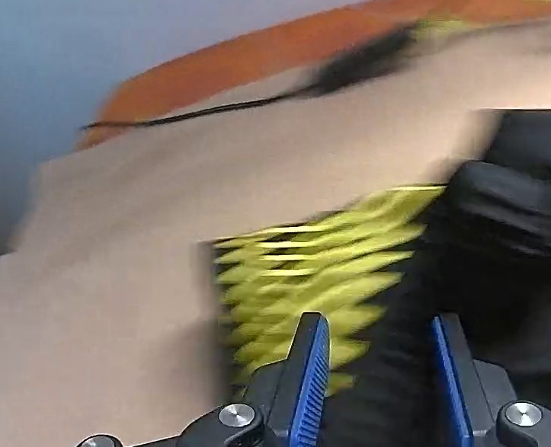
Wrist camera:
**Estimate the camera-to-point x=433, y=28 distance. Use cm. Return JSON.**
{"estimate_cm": 24.7}

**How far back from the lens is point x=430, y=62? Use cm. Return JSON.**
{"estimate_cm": 22.5}

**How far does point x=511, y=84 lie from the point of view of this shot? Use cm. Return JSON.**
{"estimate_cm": 19.1}

